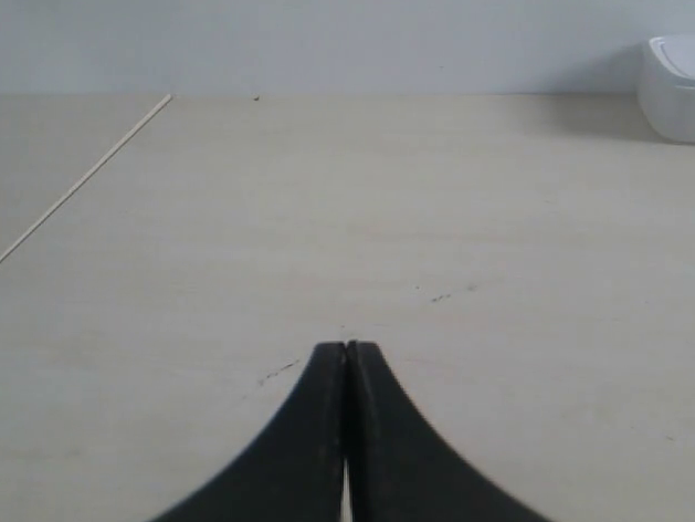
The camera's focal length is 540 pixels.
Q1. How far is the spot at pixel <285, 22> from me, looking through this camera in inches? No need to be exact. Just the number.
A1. 24

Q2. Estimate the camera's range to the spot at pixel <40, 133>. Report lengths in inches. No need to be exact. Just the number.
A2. 26

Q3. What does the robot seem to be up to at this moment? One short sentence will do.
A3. The gripper seems to be hovering over a mostly empty surface with its jaws closed, not clearly working on anything yet.

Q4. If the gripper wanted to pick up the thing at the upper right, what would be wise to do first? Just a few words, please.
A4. Move right to see it fully

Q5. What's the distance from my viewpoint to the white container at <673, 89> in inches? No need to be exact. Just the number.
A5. 19

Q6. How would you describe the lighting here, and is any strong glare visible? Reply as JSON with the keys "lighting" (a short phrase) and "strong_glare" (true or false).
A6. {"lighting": "soft and fairly even", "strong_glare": false}

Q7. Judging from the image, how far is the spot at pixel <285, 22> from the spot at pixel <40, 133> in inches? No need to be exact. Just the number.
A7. 13

